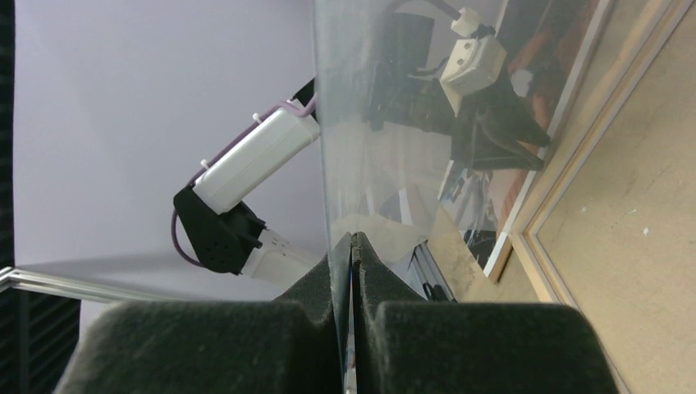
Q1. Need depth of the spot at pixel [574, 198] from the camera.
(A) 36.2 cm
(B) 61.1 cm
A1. (A)

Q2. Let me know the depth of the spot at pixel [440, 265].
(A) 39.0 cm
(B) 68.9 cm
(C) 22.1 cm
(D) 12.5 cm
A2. (B)

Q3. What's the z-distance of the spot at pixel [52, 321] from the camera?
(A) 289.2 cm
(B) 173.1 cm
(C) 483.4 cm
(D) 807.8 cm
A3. (A)

